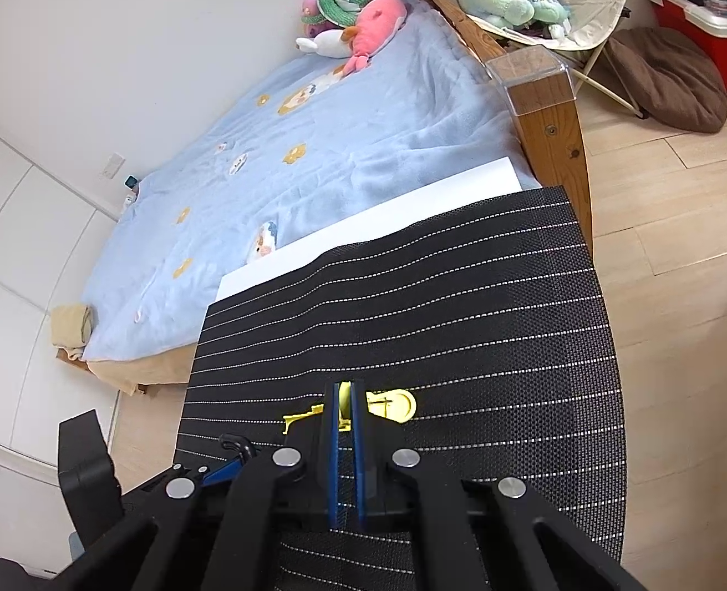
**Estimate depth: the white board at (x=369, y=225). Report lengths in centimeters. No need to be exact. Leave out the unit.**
32

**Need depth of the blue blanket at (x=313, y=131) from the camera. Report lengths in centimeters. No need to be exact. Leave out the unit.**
72

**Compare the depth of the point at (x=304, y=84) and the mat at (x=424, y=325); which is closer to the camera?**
mat at (x=424, y=325)

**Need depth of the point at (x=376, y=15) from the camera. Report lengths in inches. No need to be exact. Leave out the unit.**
29

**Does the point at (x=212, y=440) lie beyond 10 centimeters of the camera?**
Yes.

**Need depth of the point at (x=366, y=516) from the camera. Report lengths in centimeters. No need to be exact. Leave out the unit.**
6

